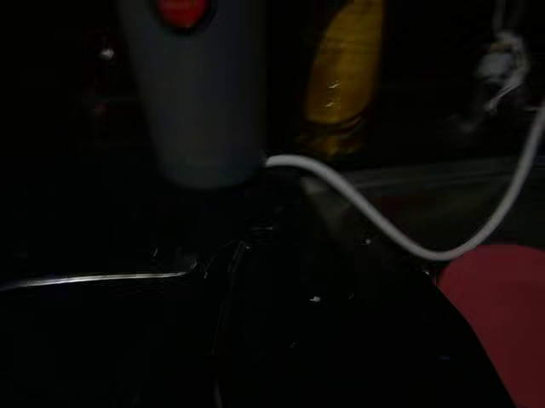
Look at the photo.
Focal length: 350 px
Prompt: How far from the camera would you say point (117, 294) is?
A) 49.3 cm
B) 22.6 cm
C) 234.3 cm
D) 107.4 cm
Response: B)

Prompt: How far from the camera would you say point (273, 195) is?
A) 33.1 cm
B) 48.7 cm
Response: A)

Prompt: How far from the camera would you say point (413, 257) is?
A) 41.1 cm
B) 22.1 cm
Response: A)

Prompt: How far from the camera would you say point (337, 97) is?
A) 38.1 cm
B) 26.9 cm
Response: A)

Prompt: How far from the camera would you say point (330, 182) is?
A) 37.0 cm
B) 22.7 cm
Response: A)

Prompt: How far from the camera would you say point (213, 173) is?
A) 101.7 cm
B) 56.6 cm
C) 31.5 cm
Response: C)

